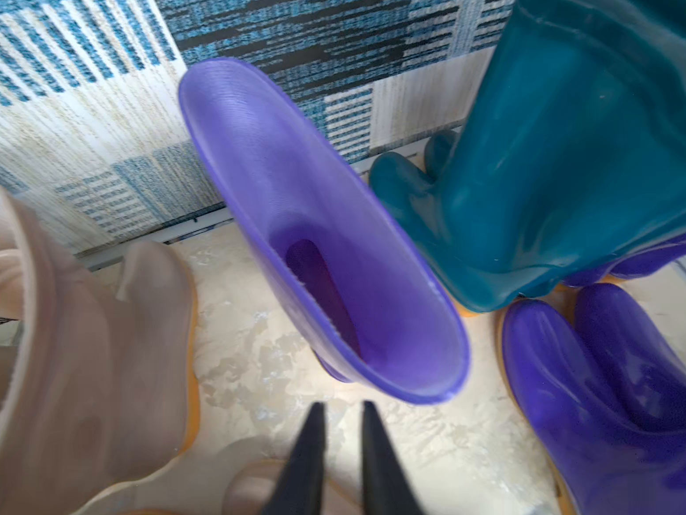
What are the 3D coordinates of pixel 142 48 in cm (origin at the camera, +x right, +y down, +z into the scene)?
(-17.8, -17.5, 26.1)

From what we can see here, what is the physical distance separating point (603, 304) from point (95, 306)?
458 millimetres

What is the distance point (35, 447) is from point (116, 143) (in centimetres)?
29.8

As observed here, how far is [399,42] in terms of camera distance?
356mm

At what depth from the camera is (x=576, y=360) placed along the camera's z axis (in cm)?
29.4

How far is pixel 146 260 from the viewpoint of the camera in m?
0.35

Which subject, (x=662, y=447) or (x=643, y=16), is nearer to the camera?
(x=643, y=16)

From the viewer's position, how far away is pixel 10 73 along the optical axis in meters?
0.24

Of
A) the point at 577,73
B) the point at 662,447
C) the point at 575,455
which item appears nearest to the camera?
the point at 577,73

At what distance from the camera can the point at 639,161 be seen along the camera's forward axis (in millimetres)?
155

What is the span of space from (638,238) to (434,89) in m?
0.34

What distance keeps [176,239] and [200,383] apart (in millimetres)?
196

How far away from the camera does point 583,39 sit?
0.545 ft

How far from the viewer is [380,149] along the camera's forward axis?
492 mm

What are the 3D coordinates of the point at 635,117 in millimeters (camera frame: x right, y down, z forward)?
(154, -69, 152)

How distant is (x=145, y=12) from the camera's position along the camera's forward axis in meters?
0.24

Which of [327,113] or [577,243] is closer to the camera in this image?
[577,243]

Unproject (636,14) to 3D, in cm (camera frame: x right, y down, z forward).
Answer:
(16.0, -12.3, 15.5)

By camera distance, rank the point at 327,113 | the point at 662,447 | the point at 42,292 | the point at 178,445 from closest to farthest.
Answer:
1. the point at 42,292
2. the point at 662,447
3. the point at 178,445
4. the point at 327,113

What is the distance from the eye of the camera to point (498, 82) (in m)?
0.20

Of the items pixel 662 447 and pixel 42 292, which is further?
pixel 662 447

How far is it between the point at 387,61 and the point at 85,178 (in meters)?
0.38

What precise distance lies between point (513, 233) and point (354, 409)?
0.763 feet
